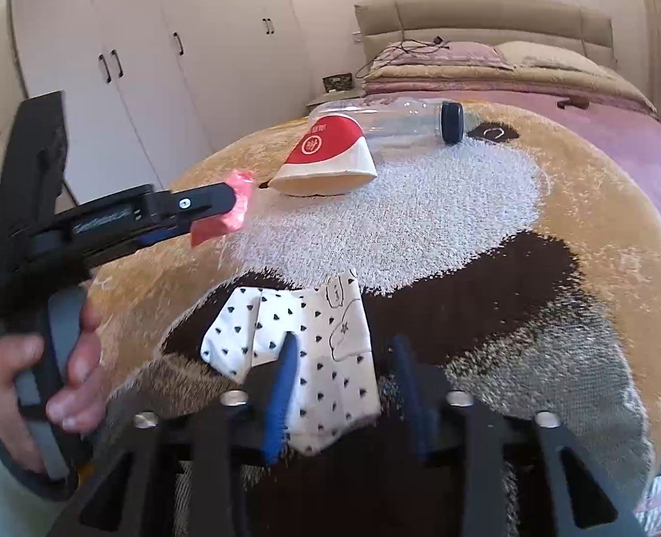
the spotted wrapper at (319, 343) depth (from camera): 0.13 m.
lens-to-point at (215, 33) distance: 1.11 m.
the point at (416, 29)/the point at (472, 146) farther from lens: The point at (416, 29).
